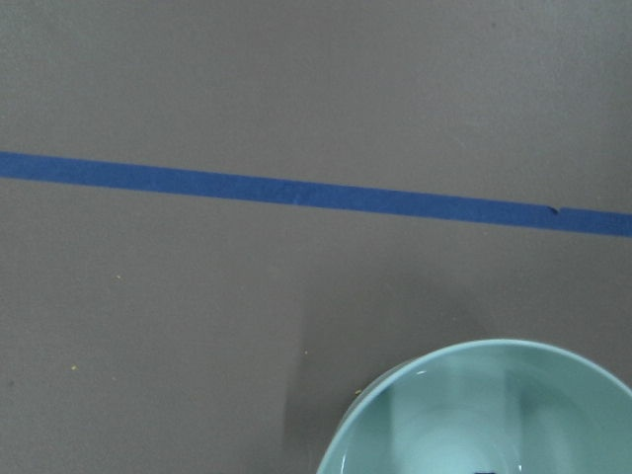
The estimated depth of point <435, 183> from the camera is 0.191 meters.
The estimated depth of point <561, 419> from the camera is 0.172 meters.
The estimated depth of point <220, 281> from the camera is 0.180 meters.
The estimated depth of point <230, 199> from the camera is 0.183 meters.
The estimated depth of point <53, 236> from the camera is 0.176 meters.
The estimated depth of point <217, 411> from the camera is 0.176 meters.
